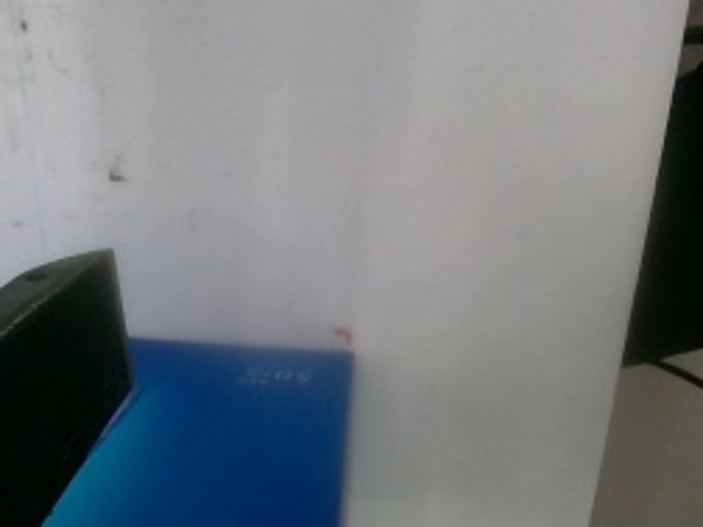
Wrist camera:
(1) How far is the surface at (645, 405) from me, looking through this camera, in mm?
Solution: About 1003 mm.
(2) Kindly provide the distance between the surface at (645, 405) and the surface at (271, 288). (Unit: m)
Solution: About 0.907 m.
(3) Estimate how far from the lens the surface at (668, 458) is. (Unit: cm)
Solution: About 104.6 cm.
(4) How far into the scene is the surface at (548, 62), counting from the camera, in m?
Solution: About 0.263 m.
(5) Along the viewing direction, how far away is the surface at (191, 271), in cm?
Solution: About 30.2 cm.
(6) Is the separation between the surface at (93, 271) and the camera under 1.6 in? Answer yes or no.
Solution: No.
